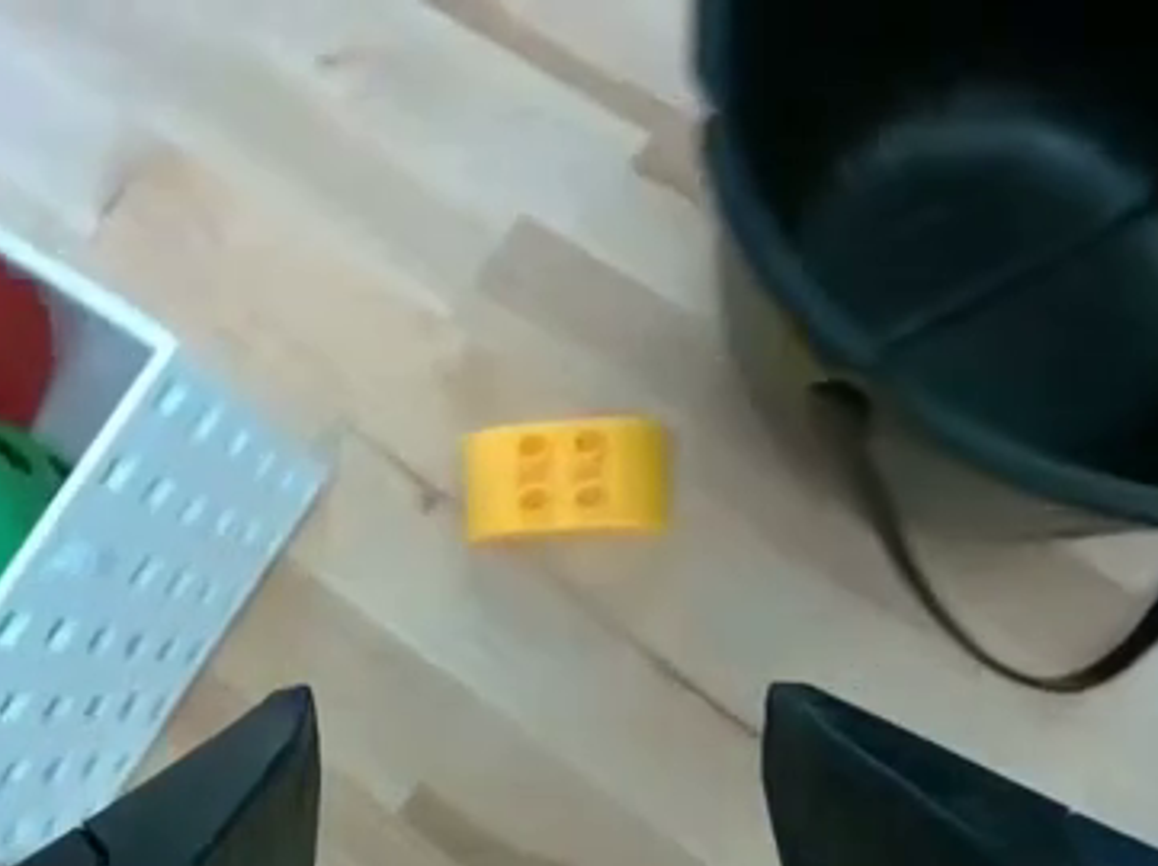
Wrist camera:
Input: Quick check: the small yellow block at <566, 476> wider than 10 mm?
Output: yes
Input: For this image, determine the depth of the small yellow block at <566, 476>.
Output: 304 mm
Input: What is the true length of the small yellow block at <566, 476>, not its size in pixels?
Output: 60 mm
